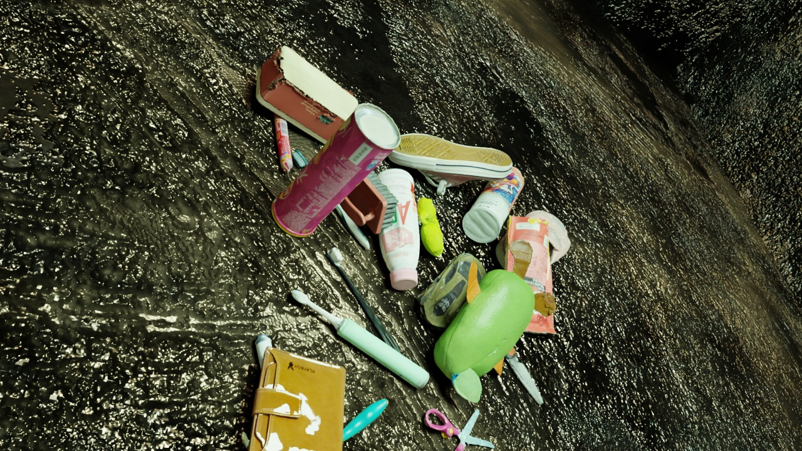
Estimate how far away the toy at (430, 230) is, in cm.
95.4
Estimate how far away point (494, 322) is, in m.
0.818
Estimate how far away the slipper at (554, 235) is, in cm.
117.4
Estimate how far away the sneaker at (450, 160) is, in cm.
107.4
